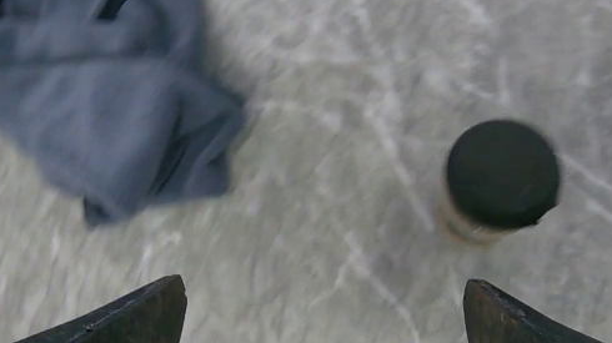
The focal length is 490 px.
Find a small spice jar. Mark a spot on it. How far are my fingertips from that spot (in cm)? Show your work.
Where the fingertips would meet: pixel (321, 292), depth ≈ 14.9 cm
Small spice jar: pixel (502, 166), depth ≈ 17.3 cm
Forward = object depth − fingertip depth = 17.3 − 14.9 = 2.4 cm
Right of the fingertips ≈ 6.3 cm
Down from the fingertips ≈ -4.2 cm
Straight-line distance = √(forward² + right² + down²) = √(2.4² + 6.3² + (-4.2)²) = 7.9 cm
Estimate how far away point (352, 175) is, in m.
0.291
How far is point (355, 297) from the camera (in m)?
0.282
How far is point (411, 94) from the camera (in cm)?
29.0
